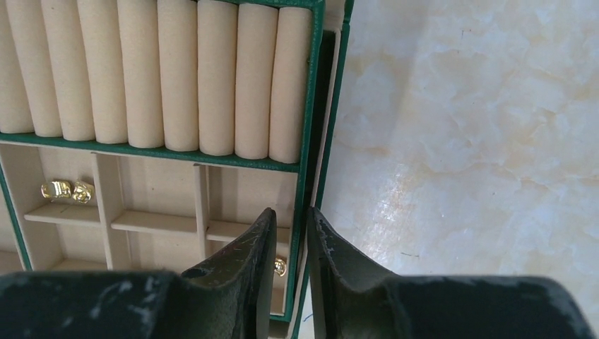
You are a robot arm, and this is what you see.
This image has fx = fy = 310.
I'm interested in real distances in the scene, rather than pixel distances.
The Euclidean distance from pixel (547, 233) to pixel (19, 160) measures 12.5 in.
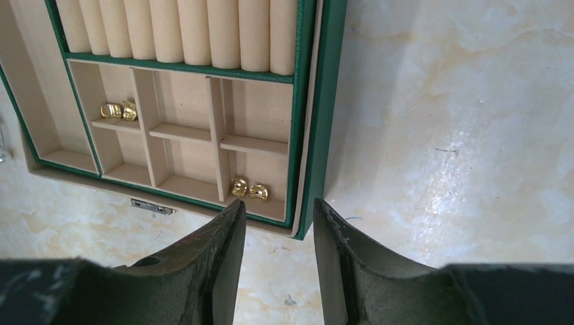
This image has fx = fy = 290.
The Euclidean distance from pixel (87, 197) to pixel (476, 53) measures 14.5 in.
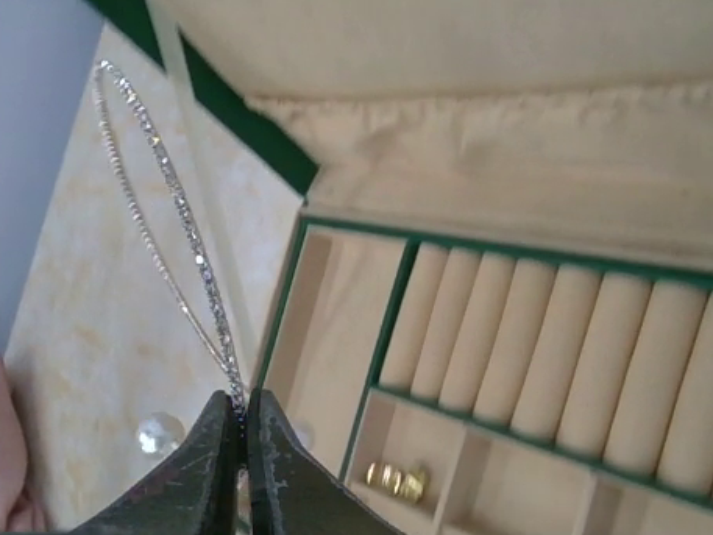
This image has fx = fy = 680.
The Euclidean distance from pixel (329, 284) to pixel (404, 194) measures 2.6 in.
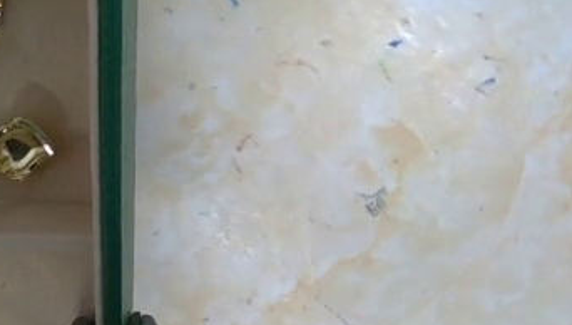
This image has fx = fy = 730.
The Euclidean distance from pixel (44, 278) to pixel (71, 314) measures 0.3 in.
